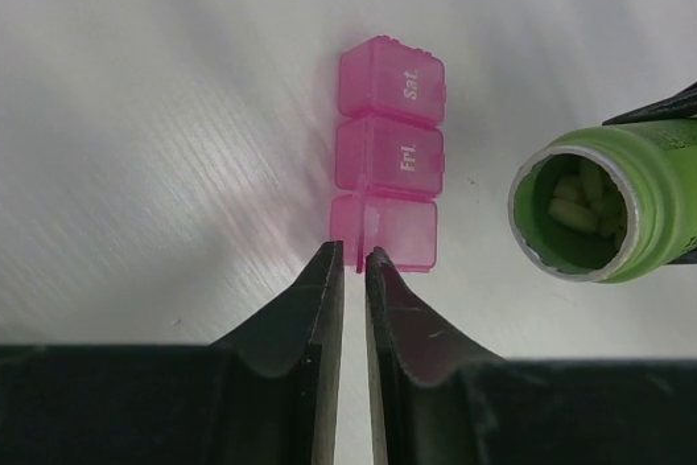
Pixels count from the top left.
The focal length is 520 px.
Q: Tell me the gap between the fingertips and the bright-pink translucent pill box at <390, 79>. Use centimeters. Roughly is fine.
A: 7 cm away.
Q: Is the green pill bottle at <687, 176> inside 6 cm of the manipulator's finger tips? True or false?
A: False
